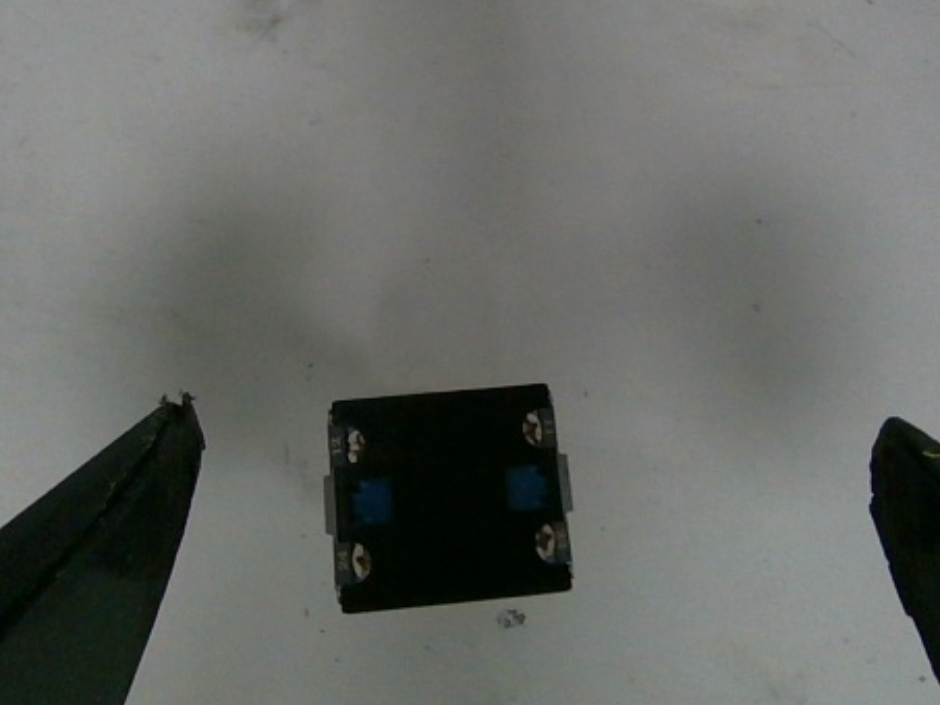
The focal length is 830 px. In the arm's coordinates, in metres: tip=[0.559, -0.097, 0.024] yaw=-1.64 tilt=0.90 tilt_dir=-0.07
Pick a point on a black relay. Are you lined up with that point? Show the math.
Black relay: at (451, 496)
Spot straight below the gripper: (506, 432)
Offset right in the image ≈ -0.008 m
Offset up in the image ≈ -0.009 m
Image right, in the arm's axes = (cos(yaw), sin(yaw)) = (cos(-1.64), sin(-1.64)) = (-0.069, -0.998)
Image up, in the arm's axes = (-sin(yaw), cos(yaw)) = (0.998, -0.069)
Move = offset right * image right + offset up * image up = -0.008 * (-0.069, -0.998) + (-0.009) * (0.998, -0.069) = (-0.008, 0.009) m
Goal = tip + move = (0.559, -0.097) + (-0.008, 0.009) = (0.551, -0.088) m
Distance to move = sqrt((-0.008)^2 + 0.009^2) = 0.012 m
Lined up (within 0.02 m)? 0.012 < 0.02, so yes
